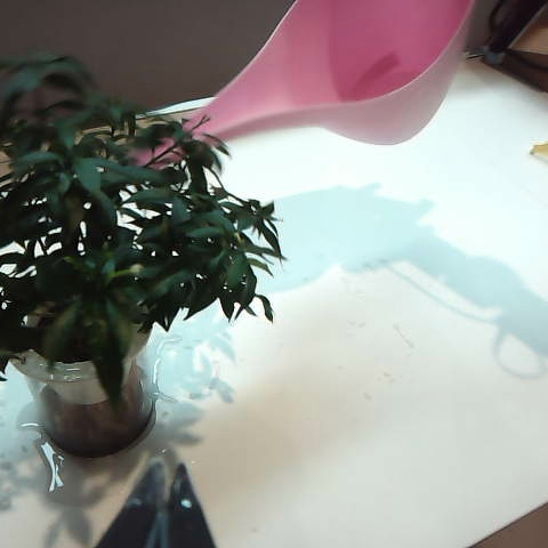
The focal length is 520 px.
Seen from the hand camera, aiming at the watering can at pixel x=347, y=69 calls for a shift up.
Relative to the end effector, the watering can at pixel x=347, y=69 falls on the right.
